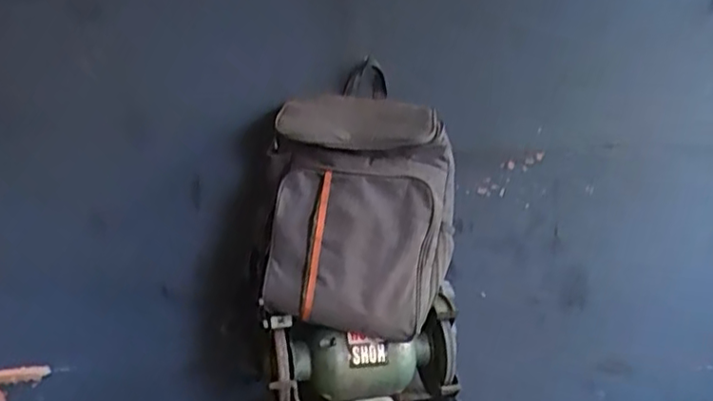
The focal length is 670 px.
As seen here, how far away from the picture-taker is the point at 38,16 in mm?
1120

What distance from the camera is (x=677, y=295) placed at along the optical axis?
4.161 ft

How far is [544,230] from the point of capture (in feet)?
3.898

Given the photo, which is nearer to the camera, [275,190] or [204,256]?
[275,190]

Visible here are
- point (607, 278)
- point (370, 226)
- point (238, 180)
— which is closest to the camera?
point (370, 226)

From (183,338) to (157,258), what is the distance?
150mm

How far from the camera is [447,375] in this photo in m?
1.046

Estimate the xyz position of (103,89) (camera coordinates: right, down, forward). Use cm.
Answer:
(-44.5, -19.5, 117.1)

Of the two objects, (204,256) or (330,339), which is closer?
(330,339)

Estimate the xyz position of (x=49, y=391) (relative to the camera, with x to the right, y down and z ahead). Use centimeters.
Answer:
(-54.4, 34.0, 118.3)

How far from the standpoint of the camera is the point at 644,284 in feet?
4.107

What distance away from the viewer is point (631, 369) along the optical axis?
1239 mm

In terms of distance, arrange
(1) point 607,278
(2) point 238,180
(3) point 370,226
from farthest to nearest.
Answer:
(1) point 607,278, (2) point 238,180, (3) point 370,226

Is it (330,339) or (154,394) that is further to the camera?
(154,394)

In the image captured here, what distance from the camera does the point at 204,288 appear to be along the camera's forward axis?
114.0cm

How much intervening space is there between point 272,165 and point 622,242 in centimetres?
65.3

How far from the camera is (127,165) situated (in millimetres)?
1196

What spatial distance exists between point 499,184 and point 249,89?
456 millimetres

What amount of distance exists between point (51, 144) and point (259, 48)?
433mm

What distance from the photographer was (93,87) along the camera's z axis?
3.832 feet

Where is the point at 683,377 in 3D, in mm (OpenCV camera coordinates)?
(610, 331, 1244)

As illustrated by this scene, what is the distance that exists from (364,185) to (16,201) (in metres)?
0.660

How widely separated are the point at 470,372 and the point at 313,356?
341 mm
